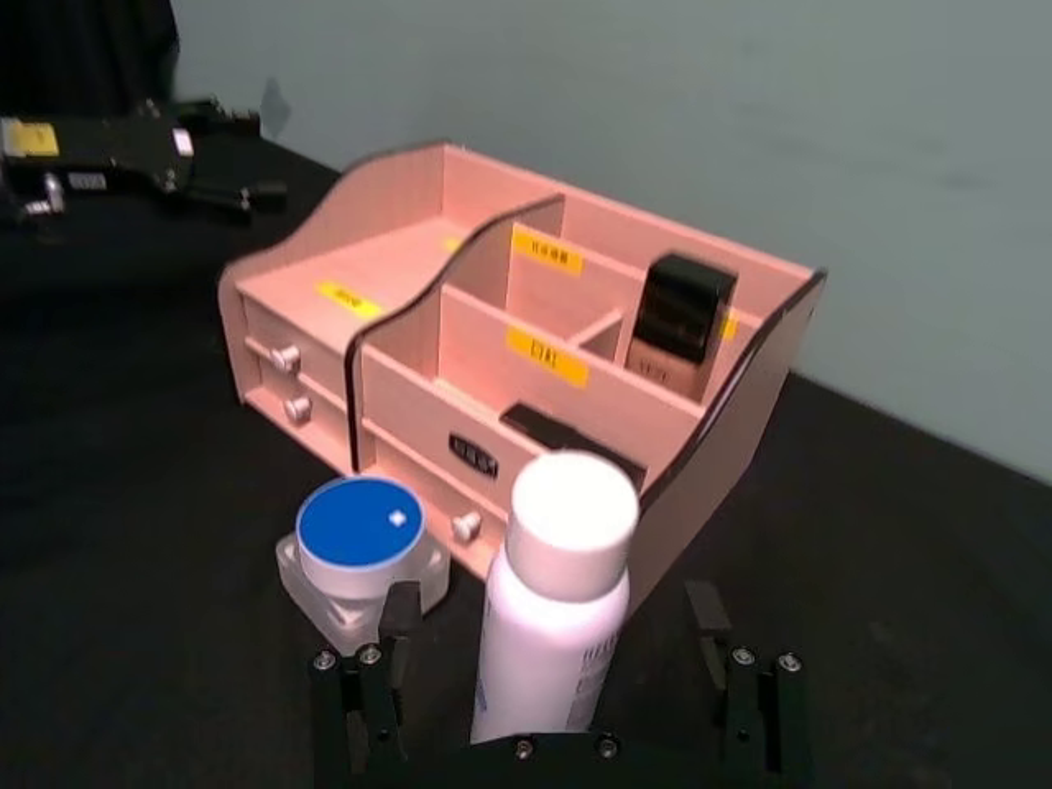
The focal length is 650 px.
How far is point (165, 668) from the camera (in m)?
0.271
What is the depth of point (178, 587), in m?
0.302
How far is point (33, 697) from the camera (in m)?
0.257
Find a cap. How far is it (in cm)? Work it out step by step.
Location: (576, 505)
Edge pixels: (552, 596), (587, 453)
Apparent size = sqrt((587 - 552)^2 + (596 - 453)^2) = 147 px
Physical size ≈ 4.1 cm
Depth = focal length * physical size / apparent size = 650 * 4.1 / 147 = 18.1 cm
